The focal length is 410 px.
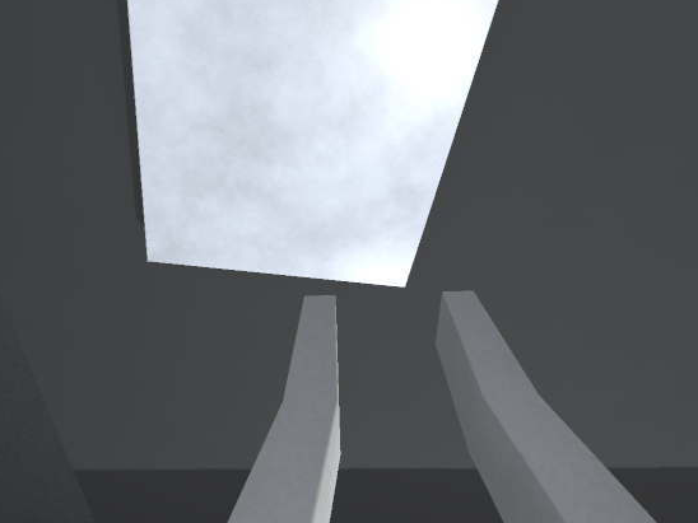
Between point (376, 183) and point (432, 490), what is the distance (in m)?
0.516

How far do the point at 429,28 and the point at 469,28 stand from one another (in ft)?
0.083

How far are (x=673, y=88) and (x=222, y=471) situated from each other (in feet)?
2.077

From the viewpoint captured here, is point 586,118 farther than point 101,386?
No

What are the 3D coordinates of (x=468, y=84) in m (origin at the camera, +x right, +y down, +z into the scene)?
(0.080, -0.120, 0.281)

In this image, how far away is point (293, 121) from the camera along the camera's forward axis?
283 mm

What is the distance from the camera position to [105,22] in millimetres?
260

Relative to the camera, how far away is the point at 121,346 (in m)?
0.419

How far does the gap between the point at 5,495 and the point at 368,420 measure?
221.5 cm

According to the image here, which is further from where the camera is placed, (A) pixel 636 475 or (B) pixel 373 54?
(A) pixel 636 475

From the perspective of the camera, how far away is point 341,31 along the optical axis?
255 millimetres

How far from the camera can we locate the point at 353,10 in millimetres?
249

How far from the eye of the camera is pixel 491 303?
43.2 centimetres

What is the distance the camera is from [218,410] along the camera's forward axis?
1.599 feet

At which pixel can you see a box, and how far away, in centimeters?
[302,97], 27.4 centimeters

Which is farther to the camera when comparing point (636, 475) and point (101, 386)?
point (636, 475)

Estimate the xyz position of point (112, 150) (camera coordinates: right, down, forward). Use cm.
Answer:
(-18.2, -8.6, 30.7)

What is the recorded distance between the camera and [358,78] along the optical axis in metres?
0.271
